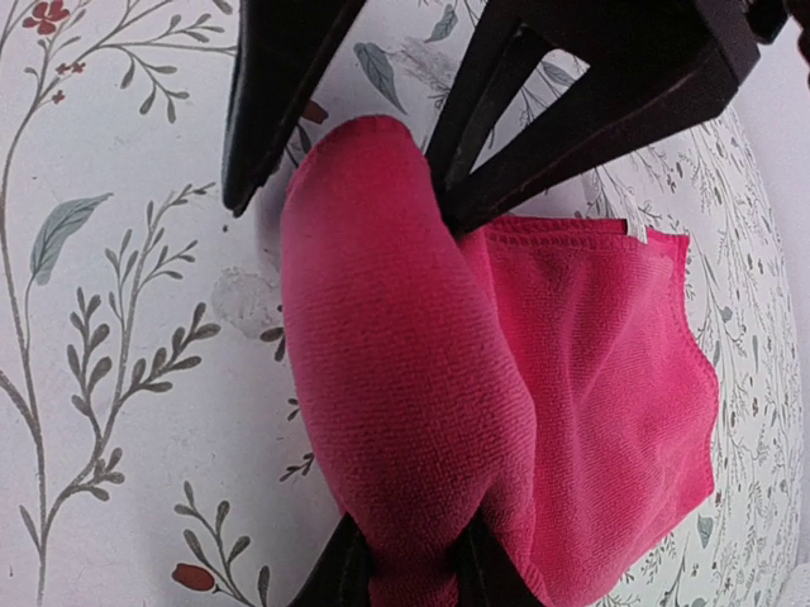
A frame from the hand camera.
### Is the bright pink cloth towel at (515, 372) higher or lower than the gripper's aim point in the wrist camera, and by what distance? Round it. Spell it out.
four centimetres up

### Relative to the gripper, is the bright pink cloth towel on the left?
nope

